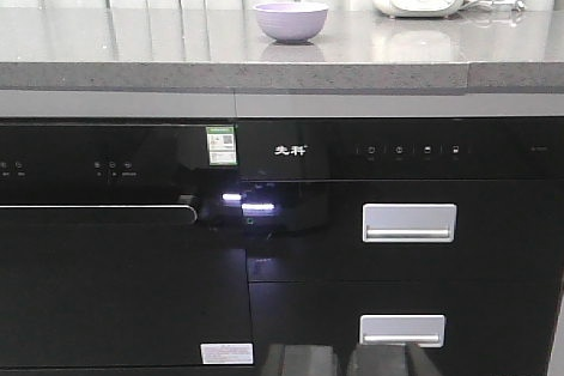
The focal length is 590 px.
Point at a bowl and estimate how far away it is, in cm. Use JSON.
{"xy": [291, 22], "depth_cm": 100.5}
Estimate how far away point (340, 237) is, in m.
1.055
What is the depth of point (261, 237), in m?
1.050
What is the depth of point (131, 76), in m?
0.915
